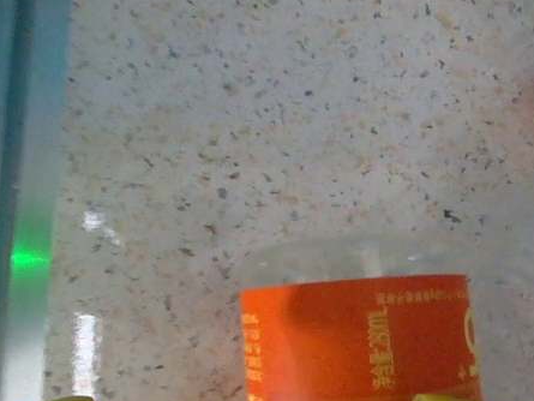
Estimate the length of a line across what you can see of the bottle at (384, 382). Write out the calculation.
Physical size ~ 5.1 cm
Opposite edges: (249, 391), (476, 376)
Size in the image = sqrt((476 - 249)**2 + (391 - 376)**2) = 227 px
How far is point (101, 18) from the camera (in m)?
0.171
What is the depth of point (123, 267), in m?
0.158
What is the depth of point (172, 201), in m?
0.161
